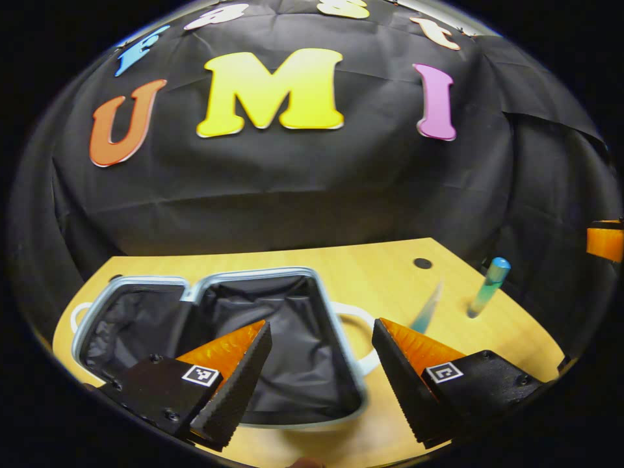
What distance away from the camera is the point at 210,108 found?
36.3 cm

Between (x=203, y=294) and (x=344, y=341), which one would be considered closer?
(x=344, y=341)

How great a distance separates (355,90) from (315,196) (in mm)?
329

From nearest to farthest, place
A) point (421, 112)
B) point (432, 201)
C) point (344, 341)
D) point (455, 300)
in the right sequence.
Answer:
point (344, 341) < point (455, 300) < point (421, 112) < point (432, 201)

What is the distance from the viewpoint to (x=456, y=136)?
17.79 inches

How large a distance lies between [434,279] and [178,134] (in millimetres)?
735

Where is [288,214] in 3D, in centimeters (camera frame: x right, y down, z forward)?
(-5.7, -5.3, 50.4)

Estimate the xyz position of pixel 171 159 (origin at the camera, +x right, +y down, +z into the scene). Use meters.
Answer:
(-0.344, -0.211, 0.398)

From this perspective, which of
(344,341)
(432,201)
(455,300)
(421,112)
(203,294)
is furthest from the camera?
(432,201)

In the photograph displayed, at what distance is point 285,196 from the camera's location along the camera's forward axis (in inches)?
19.00

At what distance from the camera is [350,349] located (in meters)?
0.202

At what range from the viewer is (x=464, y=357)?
0.198 ft

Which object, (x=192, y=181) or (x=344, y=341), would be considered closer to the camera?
(x=344, y=341)

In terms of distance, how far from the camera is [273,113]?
396mm

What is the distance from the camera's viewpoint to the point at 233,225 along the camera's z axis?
1.619 feet

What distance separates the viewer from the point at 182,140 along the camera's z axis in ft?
1.260

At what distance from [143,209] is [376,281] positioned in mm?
637

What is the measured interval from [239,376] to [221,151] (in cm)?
48.2

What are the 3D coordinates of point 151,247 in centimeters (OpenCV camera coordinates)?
(-47.5, 3.7, 48.4)

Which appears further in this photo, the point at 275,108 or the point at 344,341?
the point at 275,108

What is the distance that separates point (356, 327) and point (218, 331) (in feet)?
0.740

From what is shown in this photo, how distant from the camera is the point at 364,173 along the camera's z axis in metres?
0.482

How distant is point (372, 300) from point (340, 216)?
0.253 meters
